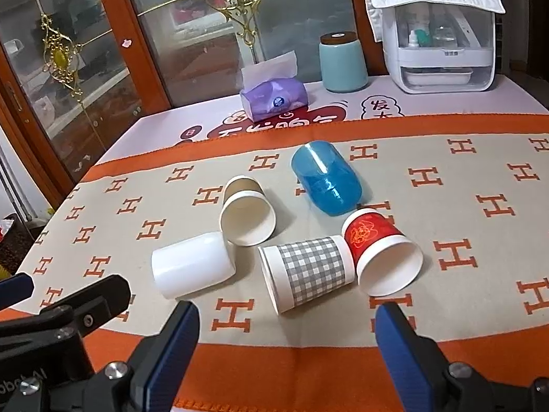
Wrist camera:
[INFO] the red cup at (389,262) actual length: 9.3 centimeters
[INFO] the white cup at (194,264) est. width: 6.0 centimeters
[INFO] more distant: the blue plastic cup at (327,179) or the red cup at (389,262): the blue plastic cup
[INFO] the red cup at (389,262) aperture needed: 5.9 centimeters
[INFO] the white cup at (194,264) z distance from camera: 35.0 centimeters
